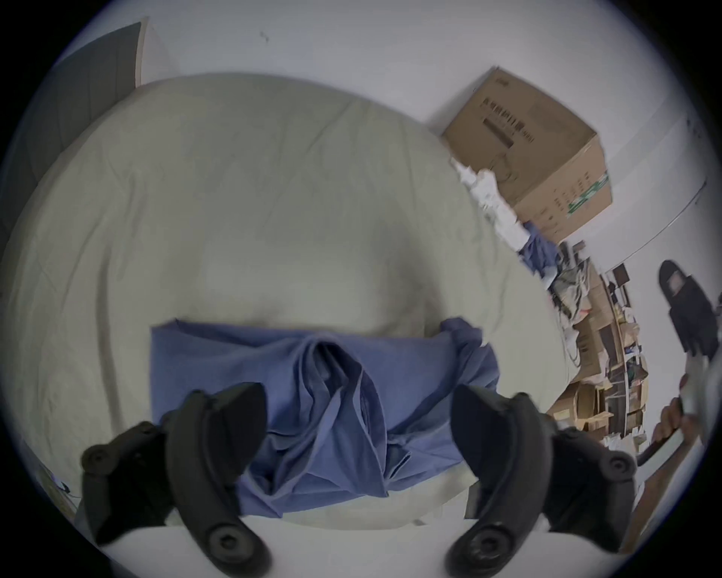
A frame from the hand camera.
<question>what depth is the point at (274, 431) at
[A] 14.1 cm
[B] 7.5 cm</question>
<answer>A</answer>
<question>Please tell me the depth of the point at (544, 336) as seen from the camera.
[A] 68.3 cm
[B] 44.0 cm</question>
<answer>B</answer>
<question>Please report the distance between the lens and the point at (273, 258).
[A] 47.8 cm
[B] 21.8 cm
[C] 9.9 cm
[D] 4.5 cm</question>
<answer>B</answer>
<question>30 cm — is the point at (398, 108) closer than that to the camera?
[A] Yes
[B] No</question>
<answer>B</answer>
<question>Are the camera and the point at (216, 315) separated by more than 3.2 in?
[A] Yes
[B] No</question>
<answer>A</answer>
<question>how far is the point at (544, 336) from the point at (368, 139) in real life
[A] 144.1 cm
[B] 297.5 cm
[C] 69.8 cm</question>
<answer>C</answer>
